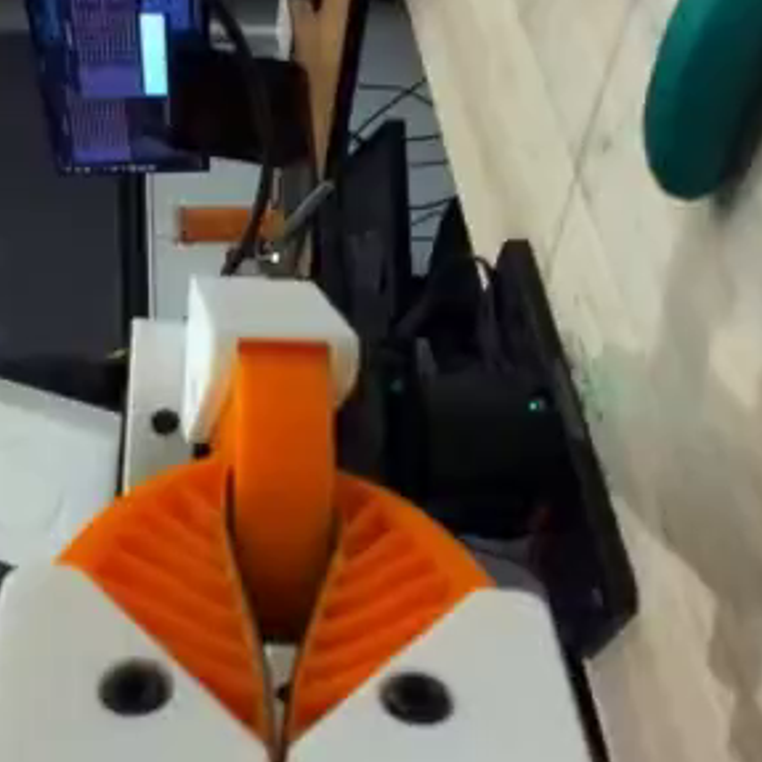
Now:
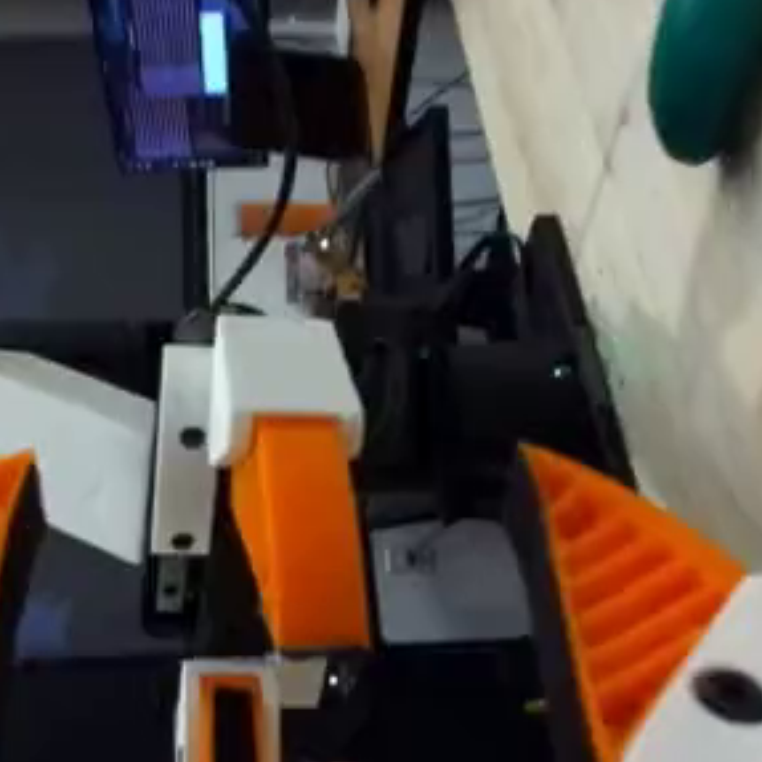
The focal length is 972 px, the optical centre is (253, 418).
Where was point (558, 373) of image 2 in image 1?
[534, 406]
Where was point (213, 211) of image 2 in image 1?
[152, 217]
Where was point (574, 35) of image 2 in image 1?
[546, 54]
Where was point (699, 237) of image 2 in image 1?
[688, 268]
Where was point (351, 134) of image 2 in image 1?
[295, 139]
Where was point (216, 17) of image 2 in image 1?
[156, 17]
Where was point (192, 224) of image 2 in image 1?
[131, 231]
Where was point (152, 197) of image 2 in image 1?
[89, 202]
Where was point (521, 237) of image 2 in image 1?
[489, 261]
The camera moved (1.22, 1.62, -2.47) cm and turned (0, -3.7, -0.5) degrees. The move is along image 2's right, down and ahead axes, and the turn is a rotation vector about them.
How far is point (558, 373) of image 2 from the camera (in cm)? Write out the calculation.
In image 1: (534, 406)
Lens distortion: small
Corrected for the turn = (534, 406) rotated by (0, 3.7, 0.5) degrees = (604, 409)
Disparity in x = 604 − 558 = 46 px
Pixels from centre = 604 − 253 = 351 px
Depth = (focal length × move right − pixels from centre × move ahead) / disparity = (972 × 1.22 − 351 × (-2.47)) / 46 = (1185.84 − (-866.97)) / 46 = 2052.81 / 46 = 44.6 cm
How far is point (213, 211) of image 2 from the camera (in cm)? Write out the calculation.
In image 1: (152, 217)
Lens distortion: small
Corrected for the turn = (152, 217) rotated by (0, 3.7, 0.5) degrees = (217, 217)
Disparity in y = 217 − 211 = 6 px, too small to triangulate
Estimated depth ≈ 213.4 cm
